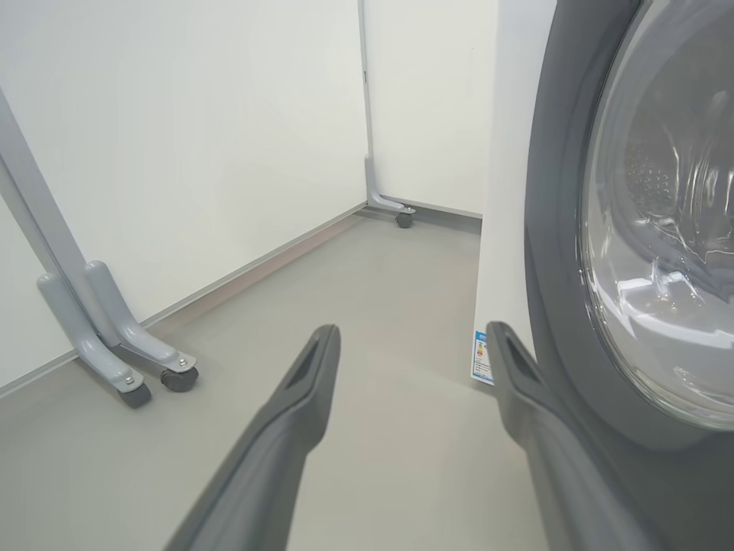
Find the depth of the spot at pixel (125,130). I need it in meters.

0.703 m

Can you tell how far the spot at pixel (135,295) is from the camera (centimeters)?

81.1 cm

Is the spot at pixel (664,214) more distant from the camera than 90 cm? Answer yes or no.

no

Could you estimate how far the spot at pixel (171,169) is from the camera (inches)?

31.1 in

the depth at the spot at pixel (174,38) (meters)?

0.709 m

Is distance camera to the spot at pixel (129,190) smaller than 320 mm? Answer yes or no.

no

